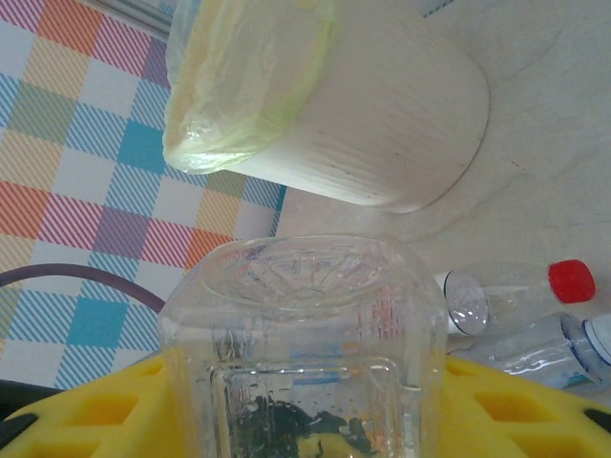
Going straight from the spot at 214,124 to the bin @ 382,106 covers 6.0 in.
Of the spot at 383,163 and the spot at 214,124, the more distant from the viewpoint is the spot at 383,163.
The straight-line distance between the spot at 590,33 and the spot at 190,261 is 28.0 in.
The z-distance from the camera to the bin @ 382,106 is 13.5 in.
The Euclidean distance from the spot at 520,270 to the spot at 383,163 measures 6.4 in.
